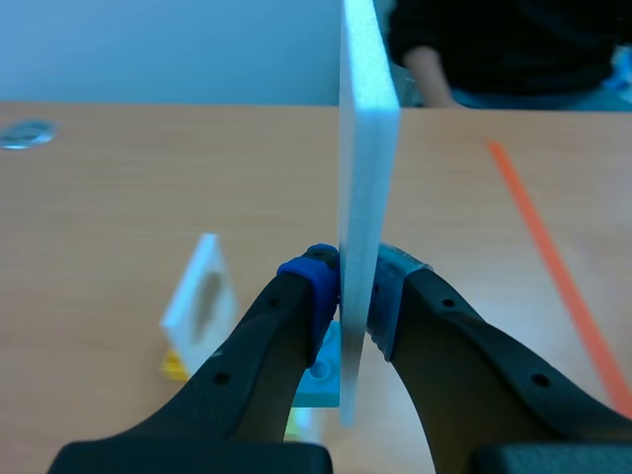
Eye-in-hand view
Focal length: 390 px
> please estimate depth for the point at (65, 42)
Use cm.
78.4 cm
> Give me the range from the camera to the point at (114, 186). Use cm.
48.4 cm
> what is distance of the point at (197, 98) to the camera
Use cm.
92.9 cm
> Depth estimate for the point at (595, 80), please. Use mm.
841 mm
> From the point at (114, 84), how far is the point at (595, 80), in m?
1.064 m
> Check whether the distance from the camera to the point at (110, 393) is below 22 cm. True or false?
False
